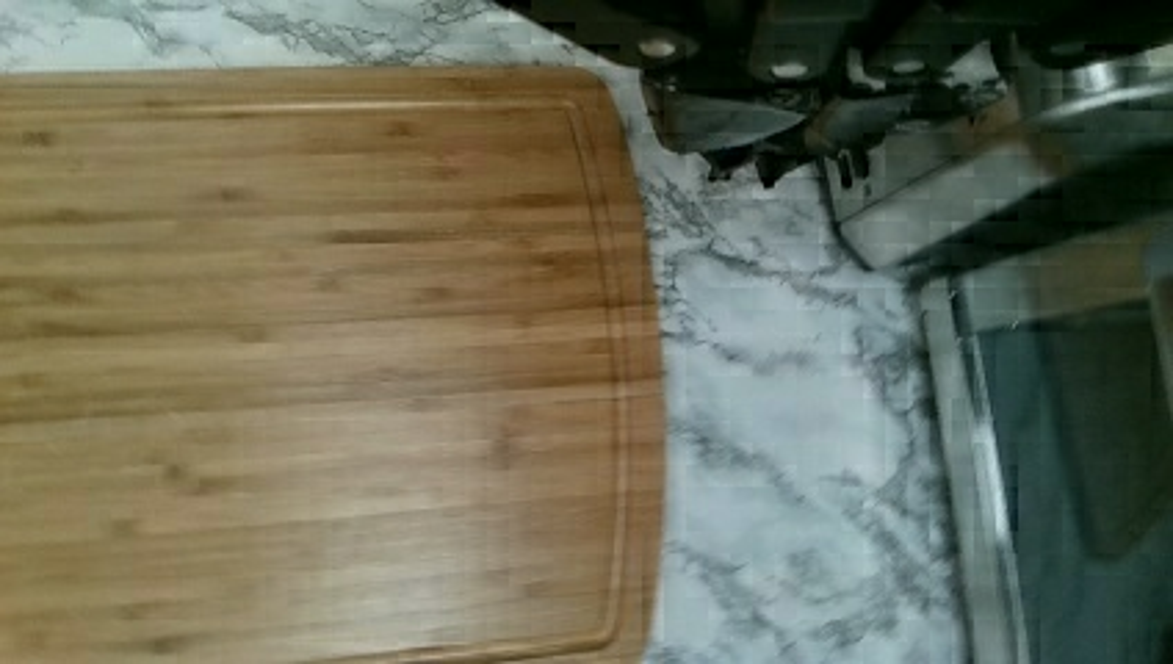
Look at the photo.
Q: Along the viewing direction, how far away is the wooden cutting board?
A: 38.7 cm.
